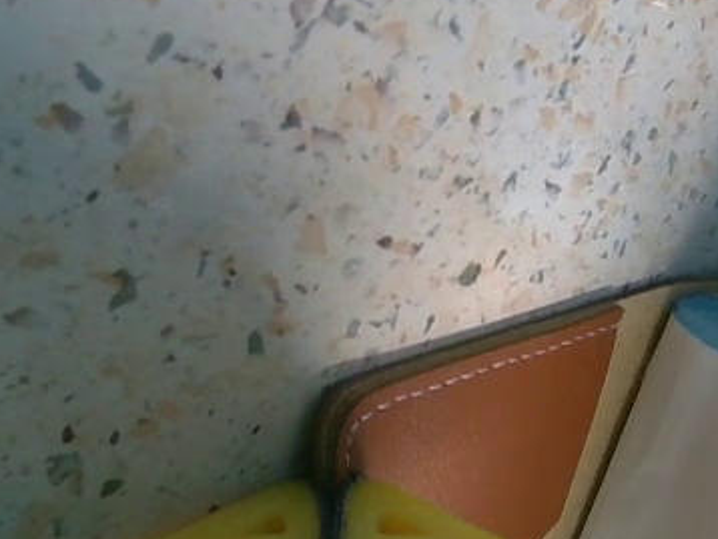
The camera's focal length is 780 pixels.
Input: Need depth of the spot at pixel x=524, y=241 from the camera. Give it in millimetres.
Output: about 101 mm
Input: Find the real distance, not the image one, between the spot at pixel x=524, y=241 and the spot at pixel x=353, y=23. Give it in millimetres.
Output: about 44 mm
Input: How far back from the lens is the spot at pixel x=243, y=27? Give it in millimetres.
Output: about 60 mm
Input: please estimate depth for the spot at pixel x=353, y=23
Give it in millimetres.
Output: about 67 mm
